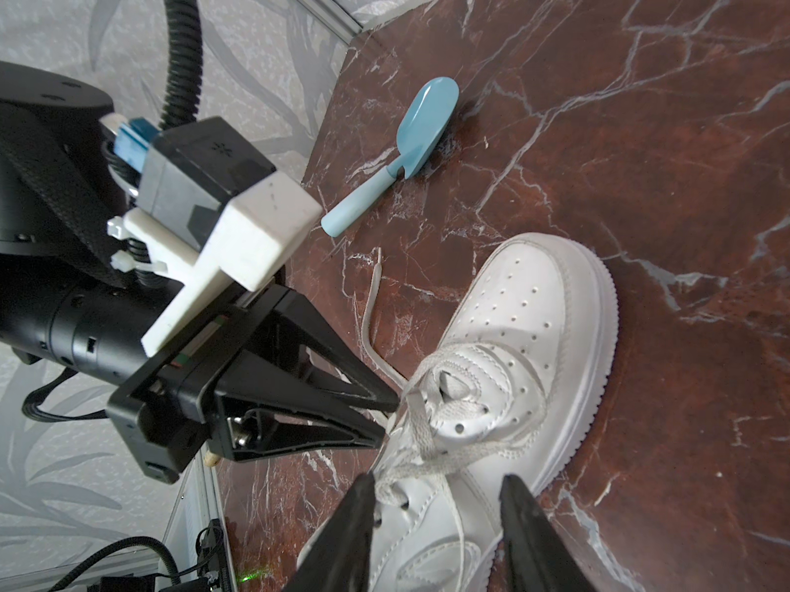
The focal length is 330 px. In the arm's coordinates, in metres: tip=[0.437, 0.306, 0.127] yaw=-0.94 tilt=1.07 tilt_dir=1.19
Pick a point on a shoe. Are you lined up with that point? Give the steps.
Shoe: at (502, 395)
Spot straight below the gripper: (586, 464)
Error right in the image ≈ -0.004 m
Error up in the image ≈ 0.028 m
Image right, in the arm's axes = (cos(yaw), sin(yaw)) = (cos(-0.94), sin(-0.94)) = (0.590, -0.808)
Image up, in the arm's axes = (-sin(yaw), cos(yaw)) = (0.808, 0.590)
Move = error right × image right + error up × image up = -0.004 × (0.590, -0.808) + 0.028 × (0.808, 0.590) = (0.020, 0.020) m
New position = tip + move = (0.437, 0.306) + (0.020, 0.020) = (0.457, 0.326) m
Length of the move = √(0.020² + 0.020²) = 0.028 m
Lined up (within 0.02 m)? 0.028 ≥ 0.02, so no
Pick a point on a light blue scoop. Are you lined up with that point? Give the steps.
Light blue scoop: at (430, 112)
Spot straight below the gripper: (586, 464)
Error right in the image ≈ -0.086 m
Error up in the image ≈ 0.277 m
Image right, in the arm's axes = (cos(yaw), sin(yaw)) = (cos(-0.94), sin(-0.94)) = (0.590, -0.808)
Image up, in the arm's axes = (-sin(yaw), cos(yaw)) = (0.808, 0.590)
Move = error right × image right + error up × image up = -0.086 × (0.590, -0.808) + 0.277 × (0.808, 0.590) = (0.173, 0.233) m
New position = tip + move = (0.437, 0.306) + (0.173, 0.233) = (0.610, 0.539) m
Length of the move = √(0.173² + 0.233²) = 0.290 m
Lined up (within 0.02 m)? 0.290 ≥ 0.02, so no
